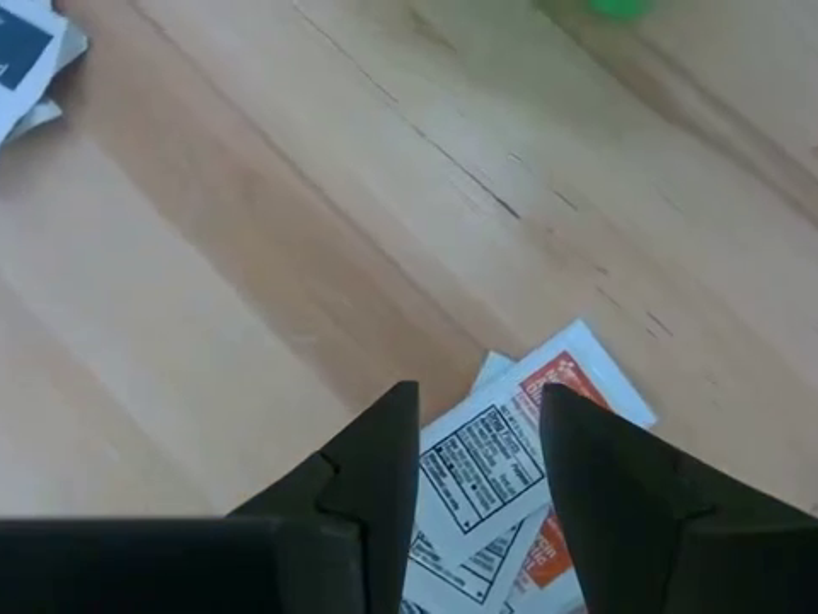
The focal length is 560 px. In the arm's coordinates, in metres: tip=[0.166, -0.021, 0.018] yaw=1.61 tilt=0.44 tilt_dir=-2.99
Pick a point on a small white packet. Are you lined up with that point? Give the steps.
Small white packet: pixel (483, 466)
Going straight down, the gripper lands at: (477, 388)
Error right in the picture ≈ 0.001 m
Error up in the picture ≈ -0.019 m
Picture right, in the arm's axes = (cos(yaw), sin(yaw)) = (cos(1.61), sin(1.61)) = (-0.039, 0.999)
Picture up, in the arm's axes = (-sin(yaw), cos(yaw)) = (-0.999, -0.039)
Move = error right × picture right + error up × picture up = 0.001 × (-0.039, 0.999) + (-0.019) × (-0.999, -0.039) = (0.019, 0.002) m
Target = tip + move = (0.166, -0.021) + (0.019, 0.002) = (0.185, -0.019) m
Length of the move = √(0.019² + 0.002²) = 0.019 m
Lined up (within 0.02 m)? 0.019 < 0.02, so yes
